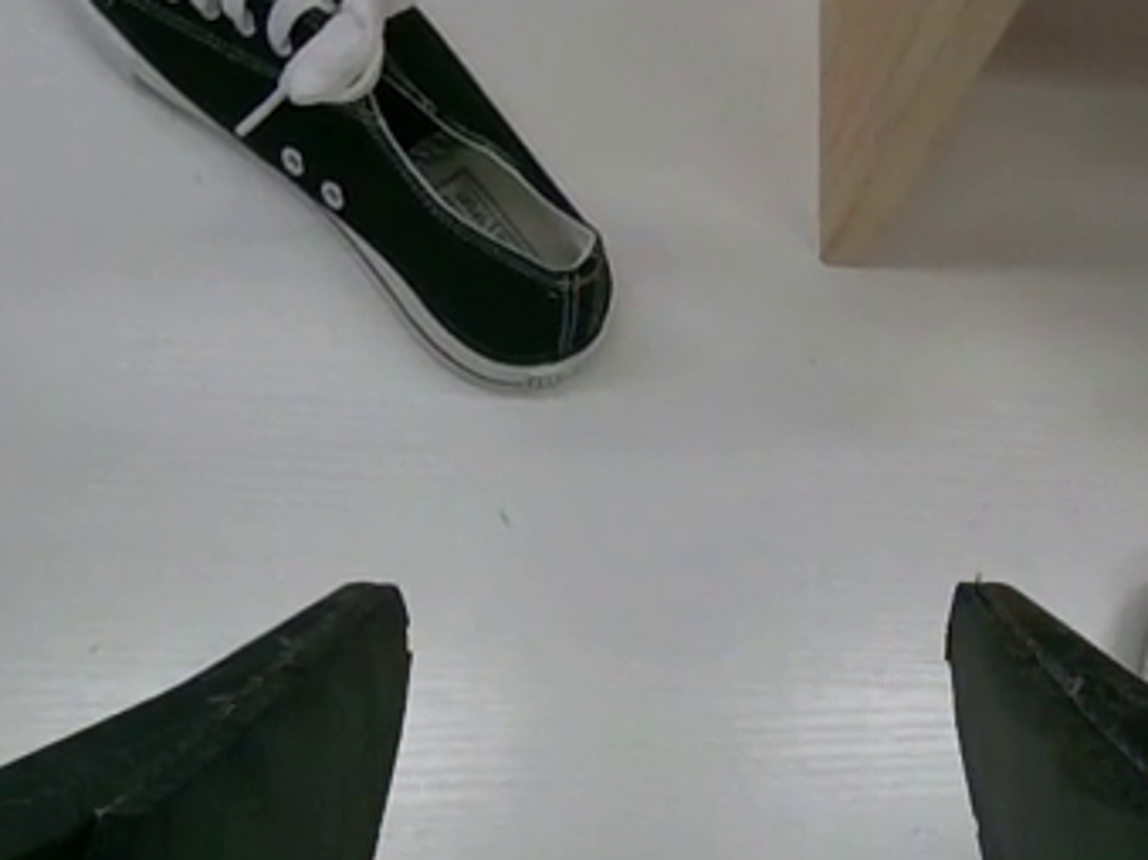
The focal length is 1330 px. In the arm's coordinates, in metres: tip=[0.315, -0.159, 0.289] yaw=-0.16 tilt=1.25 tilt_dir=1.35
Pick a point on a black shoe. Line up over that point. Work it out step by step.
Black shoe: at (313, 72)
Where the gripper would land: (548, 821)
Offset right in the image ~ -0.077 m
Offset up in the image ~ 0.190 m
Image right, in the arm's axes = (cos(yaw), sin(yaw)) = (cos(-0.16), sin(-0.16)) = (0.987, -0.159)
Image up, in the arm's axes = (-sin(yaw), cos(yaw)) = (0.159, 0.987)
Move = offset right * image right + offset up * image up = -0.077 * (0.987, -0.159) + 0.190 * (0.159, 0.987) = (-0.046, 0.200) m
Goal = tip + move = (0.315, -0.159) + (-0.046, 0.200) = (0.269, 0.041) m
Distance to move = sqrt((-0.046)**2 + 0.200**2) = 0.205 m
Lined up before the move (within 0.02 m)? 0.205 >= 0.02, so no
